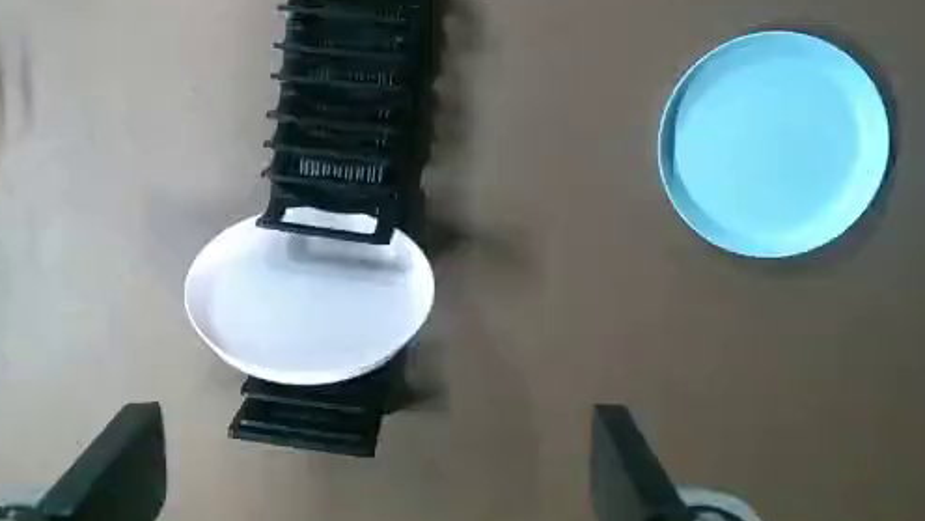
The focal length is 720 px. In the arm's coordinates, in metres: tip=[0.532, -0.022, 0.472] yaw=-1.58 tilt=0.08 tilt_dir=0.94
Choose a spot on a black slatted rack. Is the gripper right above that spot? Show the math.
Black slatted rack: at (351, 116)
Spot straight below the gripper: (449, 183)
Error right in the picture: about -0.078 m
Error up in the picture: about 0.058 m
Picture right, in the arm's axes = (cos(yaw), sin(yaw)) = (cos(-1.58), sin(-1.58)) = (-0.009, -1.000)
Picture up, in the arm's axes = (-sin(yaw), cos(yaw)) = (1.000, -0.009)
Move = error right * picture right + error up * picture up = -0.078 * (-0.009, -1.000) + 0.058 * (1.000, -0.009) = (0.059, 0.077) m
New position = tip + move = (0.532, -0.022) + (0.059, 0.077) = (0.591, 0.055) m
Length of the move = sqrt(0.059^2 + 0.077^2) = 0.097 m
Lined up (within 0.02 m)? 0.097 >= 0.02, so no
